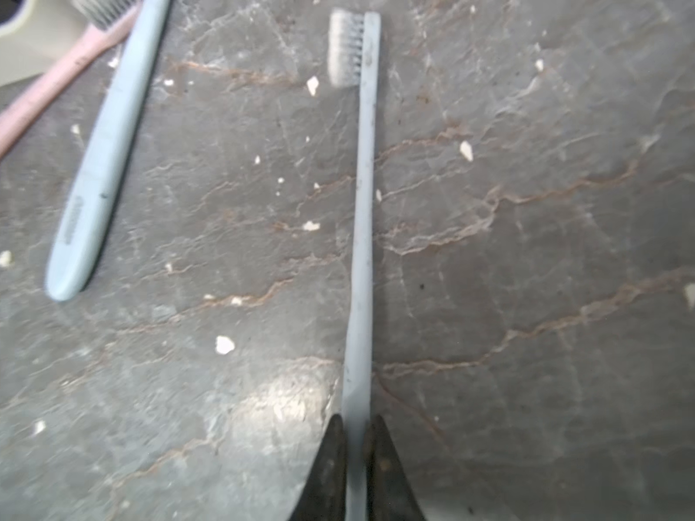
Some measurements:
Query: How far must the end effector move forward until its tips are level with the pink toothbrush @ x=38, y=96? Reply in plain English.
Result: About 73 mm, forward only.
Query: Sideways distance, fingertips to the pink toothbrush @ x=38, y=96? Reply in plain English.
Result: It's 135 mm to the left.
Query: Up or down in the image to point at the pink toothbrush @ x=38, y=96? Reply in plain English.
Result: Up, toward the pink toothbrush @ x=38, y=96.
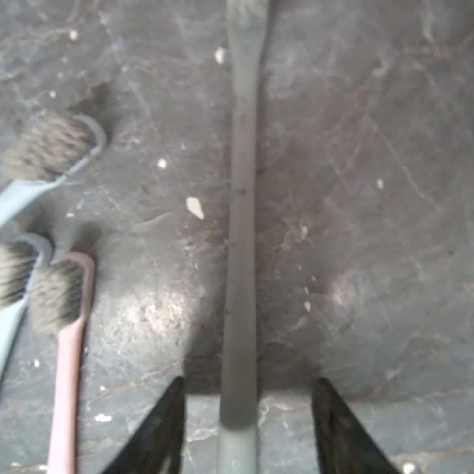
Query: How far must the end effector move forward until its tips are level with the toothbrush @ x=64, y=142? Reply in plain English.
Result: About 8 mm, forward only.
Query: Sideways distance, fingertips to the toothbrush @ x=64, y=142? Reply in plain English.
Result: It's 49 mm to the left.
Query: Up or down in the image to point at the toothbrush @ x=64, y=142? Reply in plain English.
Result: Up, toward the toothbrush @ x=64, y=142.
